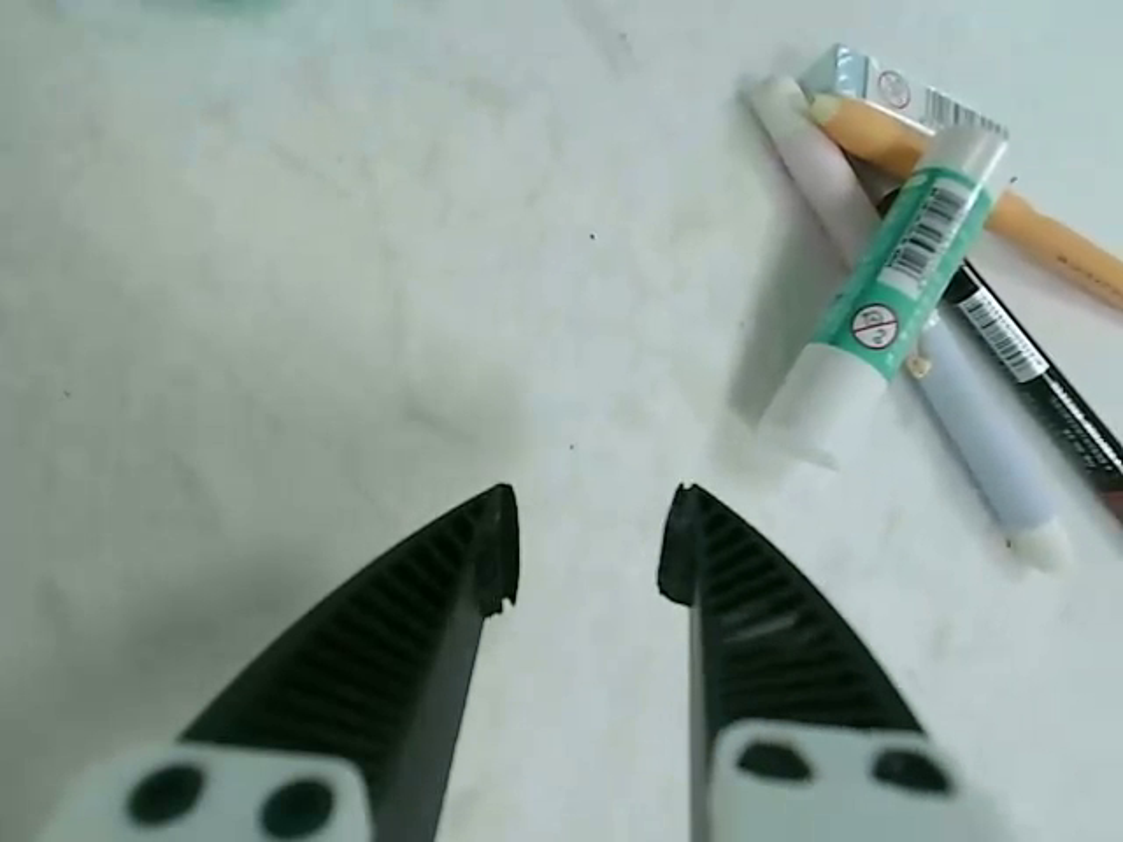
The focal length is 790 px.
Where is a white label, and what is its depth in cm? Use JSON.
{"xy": [979, 307], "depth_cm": 20.7}
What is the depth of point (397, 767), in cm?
8.1
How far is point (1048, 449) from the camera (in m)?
0.22
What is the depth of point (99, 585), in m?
0.13
